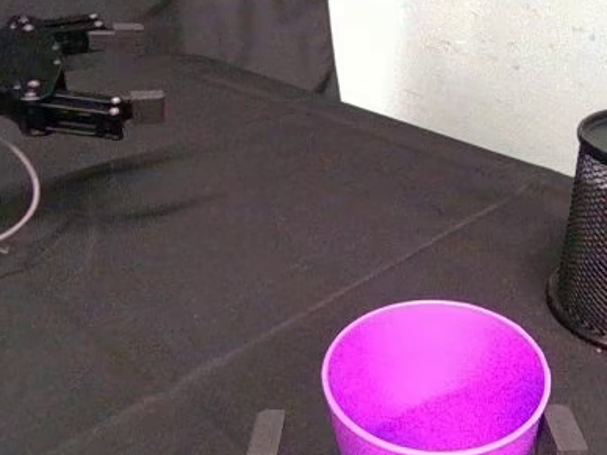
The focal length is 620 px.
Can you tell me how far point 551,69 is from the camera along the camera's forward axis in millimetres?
740

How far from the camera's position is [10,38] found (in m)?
0.378

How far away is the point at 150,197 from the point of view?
0.471m

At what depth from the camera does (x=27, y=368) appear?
308mm

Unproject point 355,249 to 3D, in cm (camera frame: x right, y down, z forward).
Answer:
(3.4, 1.4, 38.8)

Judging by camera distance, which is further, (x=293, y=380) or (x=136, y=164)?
(x=136, y=164)

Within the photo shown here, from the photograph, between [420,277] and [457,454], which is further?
[420,277]

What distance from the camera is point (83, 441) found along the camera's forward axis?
0.263m

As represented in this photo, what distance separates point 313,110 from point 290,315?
34.6cm

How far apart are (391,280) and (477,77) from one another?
58.0 cm

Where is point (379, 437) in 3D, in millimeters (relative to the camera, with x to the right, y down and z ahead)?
(27, 73, 213)

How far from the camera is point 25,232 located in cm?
43.3

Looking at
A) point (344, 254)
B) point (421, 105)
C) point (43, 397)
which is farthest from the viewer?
point (421, 105)

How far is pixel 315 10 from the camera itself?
35.75 inches

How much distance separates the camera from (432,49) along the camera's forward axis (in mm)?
896

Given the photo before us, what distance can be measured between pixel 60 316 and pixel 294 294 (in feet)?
0.412

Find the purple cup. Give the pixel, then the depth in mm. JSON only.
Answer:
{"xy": [435, 424], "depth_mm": 216}

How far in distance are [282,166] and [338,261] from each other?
0.157 meters
